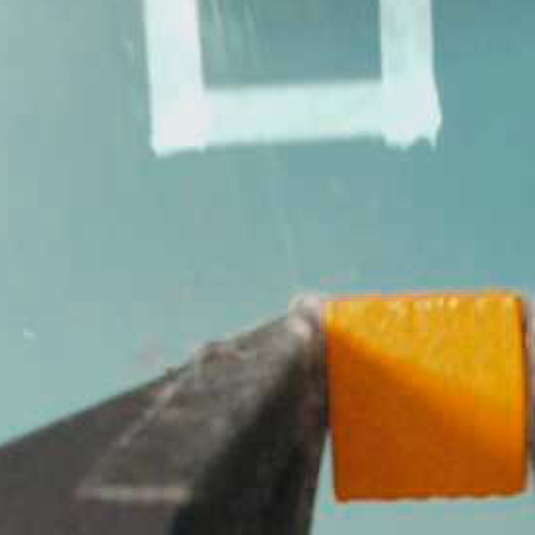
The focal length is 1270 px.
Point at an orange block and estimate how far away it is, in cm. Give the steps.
Position in the image: (427, 395)
Opposite edges: (424, 293), (432, 499)
Size in the image = √((432 - 424)² + (499 - 293)²) = 206 px
Physical size ≈ 2.3 cm
Distance from the camera = focal length · physical size / size in the image = 1270 · 2.3 / 206 = 14.2 cm
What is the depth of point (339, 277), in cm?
29.0
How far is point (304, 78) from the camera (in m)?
0.29
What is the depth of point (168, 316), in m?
0.29
